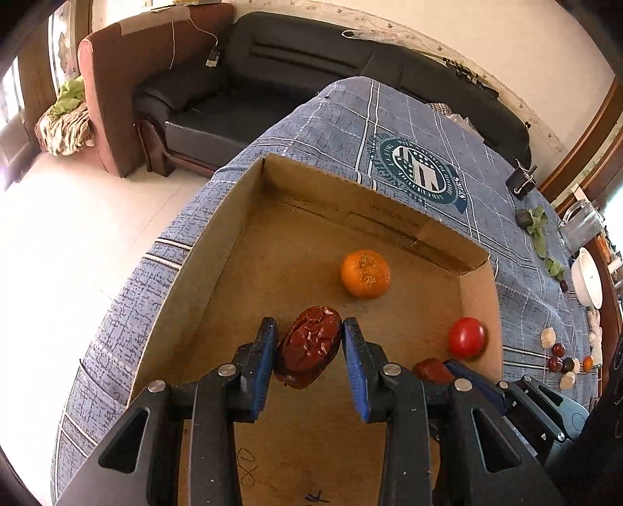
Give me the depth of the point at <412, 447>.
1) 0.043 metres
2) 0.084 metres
1
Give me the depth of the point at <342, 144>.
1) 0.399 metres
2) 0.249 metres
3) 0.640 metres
2
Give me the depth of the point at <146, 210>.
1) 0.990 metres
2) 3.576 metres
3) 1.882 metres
1
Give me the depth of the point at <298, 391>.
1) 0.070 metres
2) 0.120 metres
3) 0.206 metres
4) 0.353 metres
2
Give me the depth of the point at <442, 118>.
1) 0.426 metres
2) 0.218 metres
1
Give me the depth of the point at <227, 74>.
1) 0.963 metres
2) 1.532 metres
1
